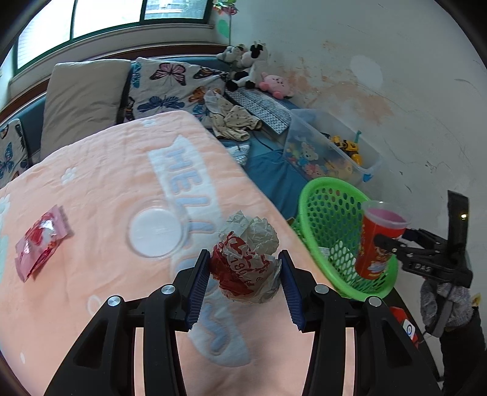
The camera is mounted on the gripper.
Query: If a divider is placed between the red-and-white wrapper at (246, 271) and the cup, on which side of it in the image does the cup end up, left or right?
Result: Right
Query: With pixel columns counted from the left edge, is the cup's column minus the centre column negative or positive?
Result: Positive
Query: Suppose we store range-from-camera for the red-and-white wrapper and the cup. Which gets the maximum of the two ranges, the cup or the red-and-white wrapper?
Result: The cup
